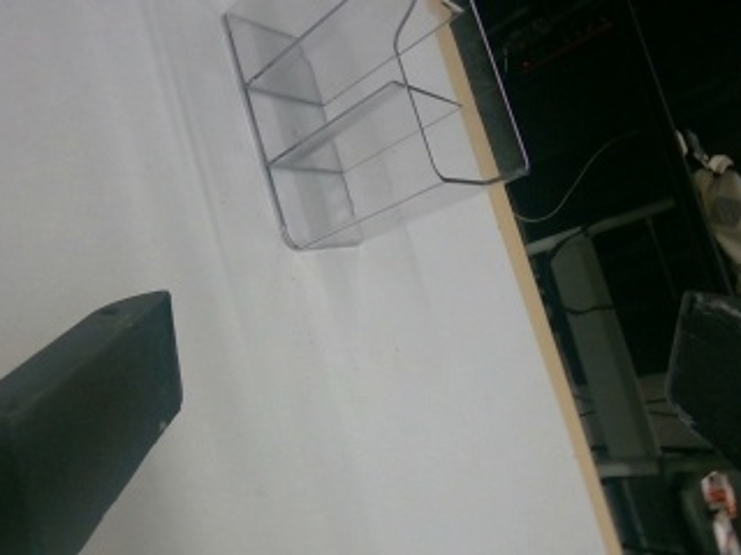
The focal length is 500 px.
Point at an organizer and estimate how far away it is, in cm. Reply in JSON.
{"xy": [362, 112], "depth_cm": 20.2}
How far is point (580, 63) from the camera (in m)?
1.841
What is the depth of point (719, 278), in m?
1.152
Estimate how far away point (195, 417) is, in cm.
17.7
